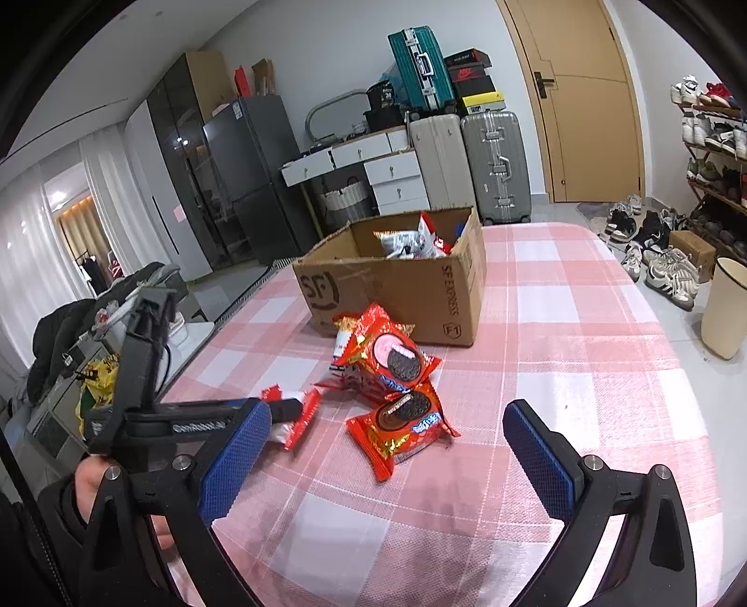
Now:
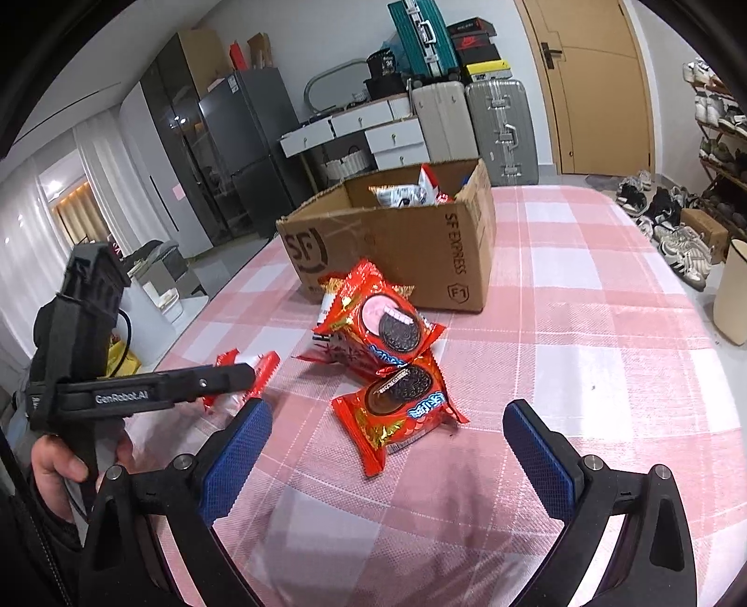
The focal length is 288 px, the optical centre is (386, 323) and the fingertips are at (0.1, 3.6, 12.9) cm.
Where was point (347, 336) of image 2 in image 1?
[361, 368]
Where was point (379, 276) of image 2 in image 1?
[387, 318]
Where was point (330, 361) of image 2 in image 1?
[344, 388]
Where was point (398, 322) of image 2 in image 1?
[403, 357]
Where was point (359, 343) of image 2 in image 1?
[371, 373]
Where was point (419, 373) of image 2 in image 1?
[420, 398]
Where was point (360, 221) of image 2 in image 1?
[369, 268]
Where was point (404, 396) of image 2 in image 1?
[408, 416]
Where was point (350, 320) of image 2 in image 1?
[365, 355]
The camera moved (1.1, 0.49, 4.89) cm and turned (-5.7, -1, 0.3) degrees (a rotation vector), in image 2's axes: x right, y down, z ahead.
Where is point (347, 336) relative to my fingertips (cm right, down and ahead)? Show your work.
In image 1: (361, 368)
Lens distortion: small
With the camera's turn undone = (361, 368) rotated by (5.7, 1, -0.3) degrees = (366, 339)
Disparity in x = 366 - 347 = 19 px
Pixels from centre = 366 - 386 = -20 px
Depth = (focal length * move right - pixels from centre * move ahead) / disparity = (288 * 1.1 - (-20) * 4.89) / 19 = (316.8 - (-97.8)) / 19 = 414.6 / 19 = 21.8 cm
Right of the camera = (x - centre x) * depth / focal length = (347 - 386) * 21.8 / 288 = -3.0 cm
Down from the camera = (y - centre y) * depth / focal length = (336 - 323) * 21.8 / 288 = 1.0 cm
Offset = (right, down, depth) - fingertips = (-3.0, 1.0, 21.8) - (0.1, 3.6, 12.9) = (-3.1, -2.6, 8.9) cm
Would the fingertips close on that exact spot? no
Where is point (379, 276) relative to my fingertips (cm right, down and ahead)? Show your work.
In image 1: (387, 318)
Lens distortion: small
With the camera's turn undone = (387, 318) rotated by (5.7, 1, -0.3) degrees = (392, 289)
Disparity in x = 392 - 379 = 13 px
Pixels from centre = 392 - 386 = 6 px
Depth = (focal length * move right - pixels from centre * move ahead) / disparity = (288 * 1.1 - 6 * 4.89) / 13 = (316.8 - 29.34) / 13 = 287.46 / 13 = 22.1 cm
Right of the camera = (x - centre x) * depth / focal length = (379 - 386) * 22.1 / 288 = -0.5 cm
Down from the camera = (y - centre y) * depth / focal length = (276 - 323) * 22.1 / 288 = -3.6 cm
Offset = (right, down, depth) - fingertips = (-0.5, -3.6, 22.1) - (0.1, 3.6, 12.9) = (-0.6, -7.2, 9.2) cm
Would the fingertips close on that exact spot? no
